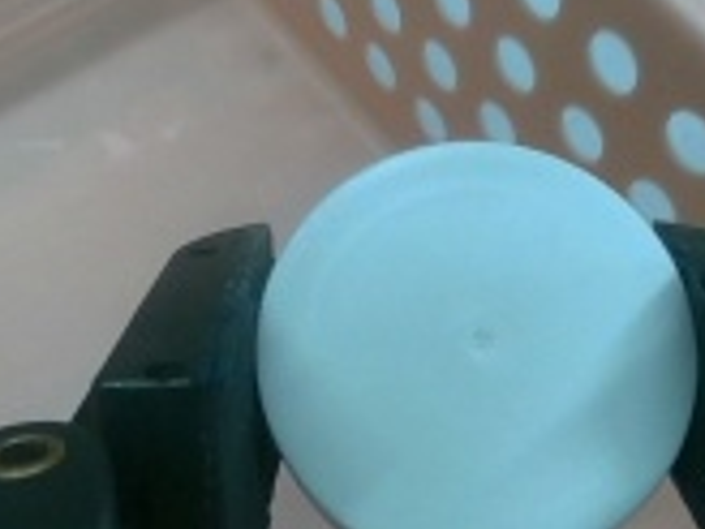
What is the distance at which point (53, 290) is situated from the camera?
0.183 metres

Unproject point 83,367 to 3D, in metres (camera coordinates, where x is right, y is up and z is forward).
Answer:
(-0.050, -0.019, 0.176)

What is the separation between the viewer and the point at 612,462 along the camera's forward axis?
0.075 meters

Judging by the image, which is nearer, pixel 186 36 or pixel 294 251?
pixel 294 251

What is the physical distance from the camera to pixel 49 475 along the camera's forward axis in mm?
71

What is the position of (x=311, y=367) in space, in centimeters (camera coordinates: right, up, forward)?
(-0.3, -0.9, 7.8)

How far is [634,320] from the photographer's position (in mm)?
78

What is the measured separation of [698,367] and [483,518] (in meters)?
0.026

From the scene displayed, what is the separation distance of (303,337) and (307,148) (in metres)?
0.121

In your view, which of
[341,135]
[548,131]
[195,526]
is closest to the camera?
[195,526]

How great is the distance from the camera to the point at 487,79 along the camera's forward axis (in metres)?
0.150

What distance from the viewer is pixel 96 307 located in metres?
0.181

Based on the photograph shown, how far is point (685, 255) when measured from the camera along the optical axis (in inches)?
3.57

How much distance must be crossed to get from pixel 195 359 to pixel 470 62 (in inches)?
3.61

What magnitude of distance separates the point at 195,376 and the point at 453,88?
100mm

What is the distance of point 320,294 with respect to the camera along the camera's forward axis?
0.079 m

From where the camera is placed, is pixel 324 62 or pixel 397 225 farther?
pixel 324 62
